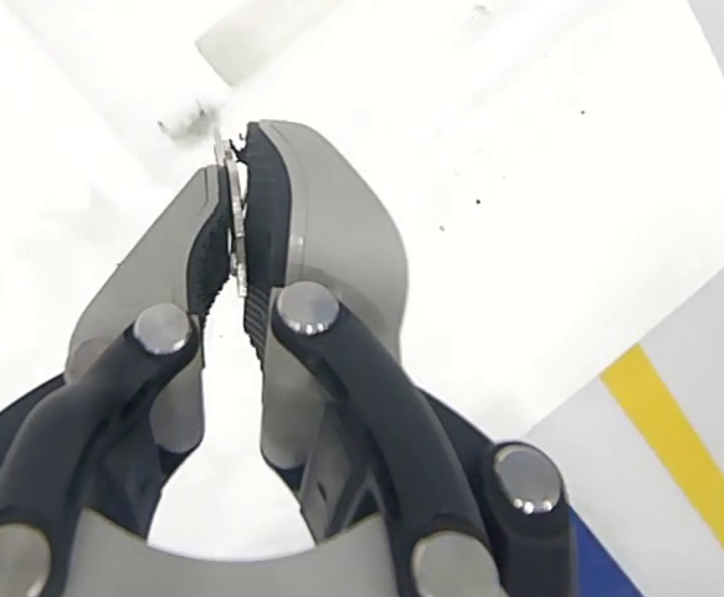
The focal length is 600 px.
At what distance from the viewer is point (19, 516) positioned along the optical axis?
2.44 inches

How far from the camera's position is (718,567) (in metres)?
1.869

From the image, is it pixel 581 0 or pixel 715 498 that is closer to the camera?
pixel 581 0

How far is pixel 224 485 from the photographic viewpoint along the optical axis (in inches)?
12.66

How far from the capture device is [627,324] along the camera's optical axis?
361 mm

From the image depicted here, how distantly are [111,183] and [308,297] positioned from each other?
0.166m

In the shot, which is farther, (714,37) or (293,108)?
(714,37)

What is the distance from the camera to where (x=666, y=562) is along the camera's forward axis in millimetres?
1765

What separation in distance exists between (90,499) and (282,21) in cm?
18.0

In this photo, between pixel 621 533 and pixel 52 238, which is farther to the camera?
pixel 621 533

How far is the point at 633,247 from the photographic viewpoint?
33.4 centimetres

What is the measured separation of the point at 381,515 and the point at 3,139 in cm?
20.2

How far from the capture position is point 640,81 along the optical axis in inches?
11.01

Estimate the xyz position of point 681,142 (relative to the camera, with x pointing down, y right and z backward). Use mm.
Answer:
(-77, 158, -310)

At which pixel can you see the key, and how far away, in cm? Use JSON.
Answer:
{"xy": [239, 236], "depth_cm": 11.3}

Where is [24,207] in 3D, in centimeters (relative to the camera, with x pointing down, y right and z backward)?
(-3.3, -13.5, -21.3)

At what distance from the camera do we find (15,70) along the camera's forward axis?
18.5cm

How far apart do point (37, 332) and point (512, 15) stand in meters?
0.238
